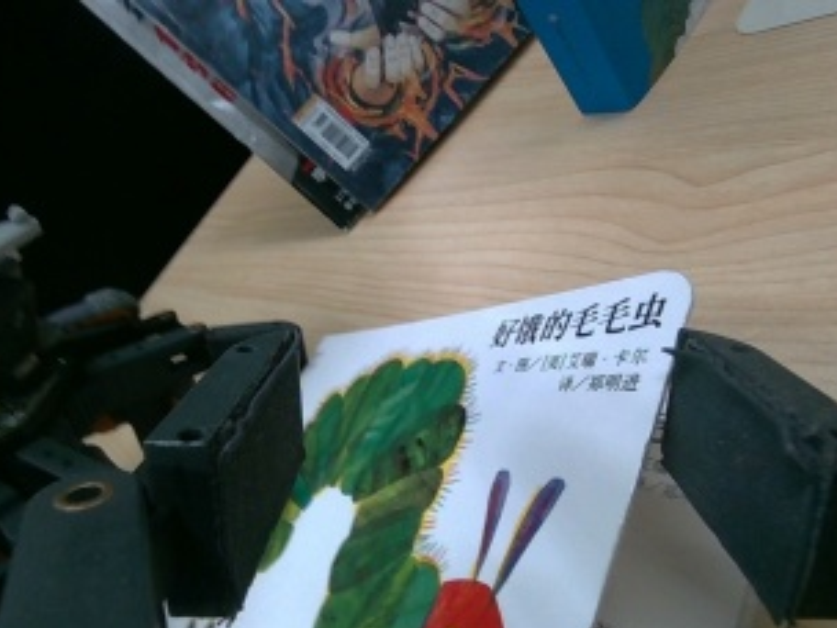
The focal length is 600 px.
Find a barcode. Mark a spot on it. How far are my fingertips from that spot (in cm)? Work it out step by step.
Where the fingertips would meet: at (478, 365), depth ≈ 11.2 cm
Barcode: at (323, 128), depth ≈ 32.4 cm
Forward = object depth − fingertip depth = 32.4 − 11.2 = 21.2 cm
Right of the fingertips ≈ -6.7 cm
Down from the fingertips ≈ -11.6 cm
Straight-line distance = √(forward² + right² + down²) = √(21.2² + (-6.7)² + (-11.6)²) = 25.1 cm
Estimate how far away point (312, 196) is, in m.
0.336
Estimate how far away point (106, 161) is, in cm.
82.3
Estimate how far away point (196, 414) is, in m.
0.072
